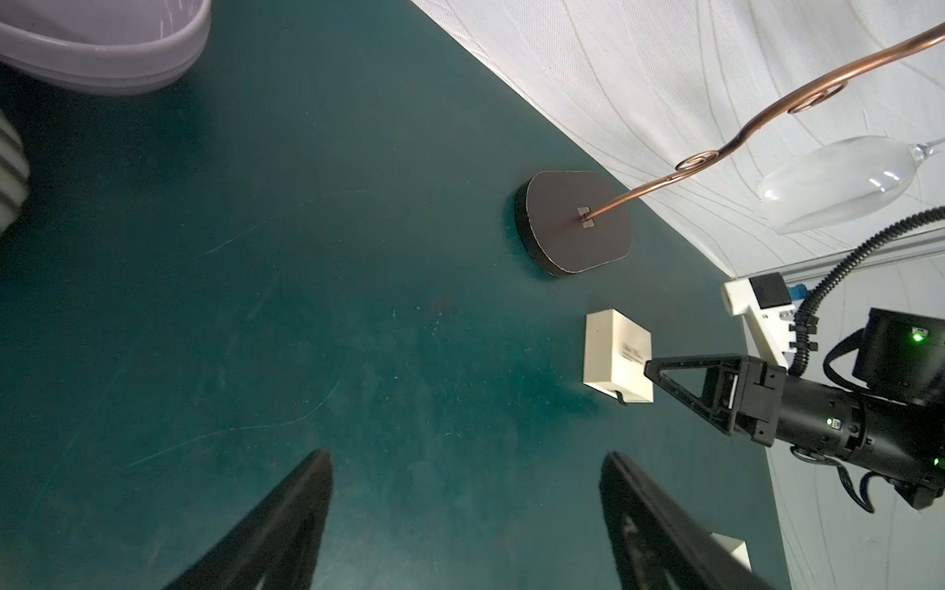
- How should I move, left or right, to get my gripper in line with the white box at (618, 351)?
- Right
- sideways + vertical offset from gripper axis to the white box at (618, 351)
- Right: 16.4 cm, then down: 13.5 cm
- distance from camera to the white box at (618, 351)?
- Approximately 36.1 cm
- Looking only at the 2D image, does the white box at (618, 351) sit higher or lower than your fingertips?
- Higher
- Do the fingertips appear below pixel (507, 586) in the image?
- No
